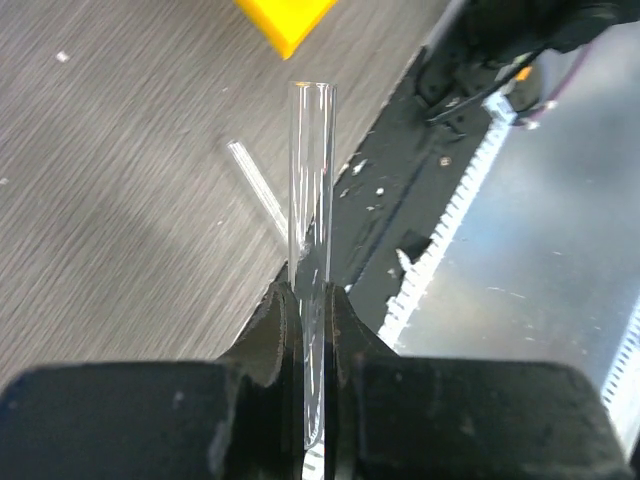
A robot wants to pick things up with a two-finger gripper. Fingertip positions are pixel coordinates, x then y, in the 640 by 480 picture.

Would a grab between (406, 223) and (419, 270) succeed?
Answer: Yes

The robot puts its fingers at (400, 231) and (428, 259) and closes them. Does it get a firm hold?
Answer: Yes

